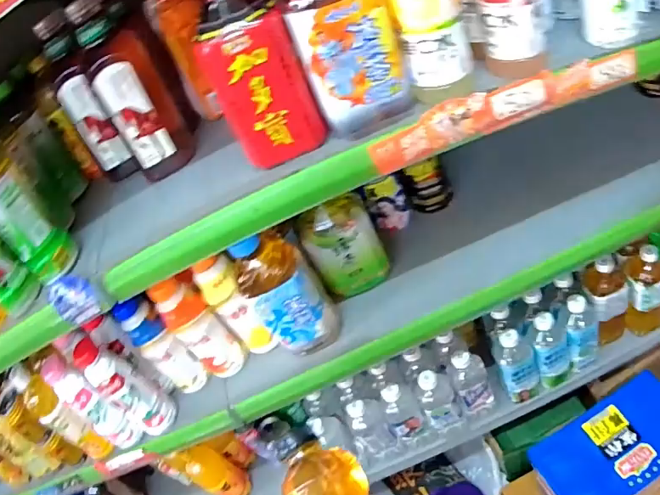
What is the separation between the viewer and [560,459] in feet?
2.62

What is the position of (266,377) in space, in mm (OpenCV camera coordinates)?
(-99, 187, 748)

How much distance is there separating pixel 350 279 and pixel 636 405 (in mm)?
557

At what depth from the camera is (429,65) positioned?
47.2 centimetres

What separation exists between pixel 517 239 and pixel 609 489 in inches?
17.98

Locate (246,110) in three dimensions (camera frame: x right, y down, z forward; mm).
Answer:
(-84, -129, 486)

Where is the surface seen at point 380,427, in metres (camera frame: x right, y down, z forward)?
(0.079, 0.315, 0.882)

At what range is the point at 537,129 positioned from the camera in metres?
0.77

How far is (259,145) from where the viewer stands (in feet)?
1.68

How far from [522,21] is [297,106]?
0.23 meters

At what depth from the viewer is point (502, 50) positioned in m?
0.48

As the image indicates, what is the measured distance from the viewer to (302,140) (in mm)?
520

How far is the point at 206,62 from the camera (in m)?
0.45

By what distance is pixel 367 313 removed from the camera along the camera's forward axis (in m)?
0.73

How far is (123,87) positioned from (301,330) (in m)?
0.38

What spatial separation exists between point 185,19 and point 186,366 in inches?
18.34

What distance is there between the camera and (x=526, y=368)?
2.784ft

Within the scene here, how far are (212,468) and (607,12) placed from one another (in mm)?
944
